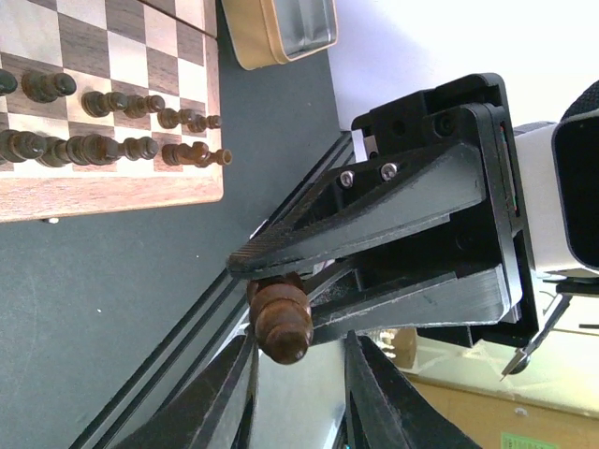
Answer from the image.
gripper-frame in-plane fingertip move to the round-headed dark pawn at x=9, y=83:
13.3 centimeters to the left, 5.9 centimeters up
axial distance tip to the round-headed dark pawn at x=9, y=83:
10.1 centimeters
